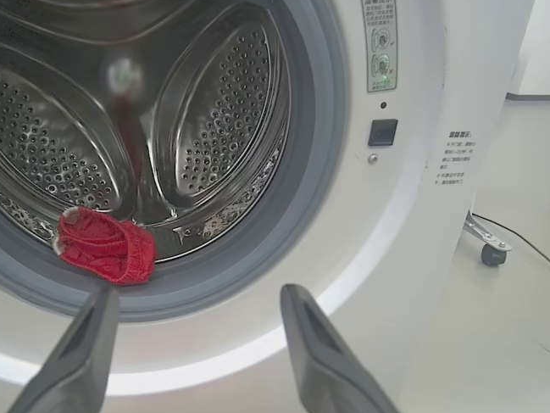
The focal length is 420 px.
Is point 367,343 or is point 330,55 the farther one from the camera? Point 367,343
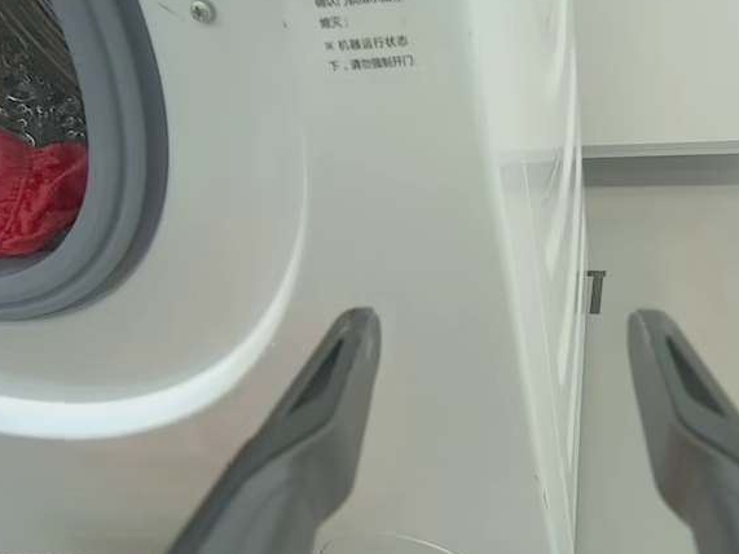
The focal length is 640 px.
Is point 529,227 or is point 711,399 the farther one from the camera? Point 529,227
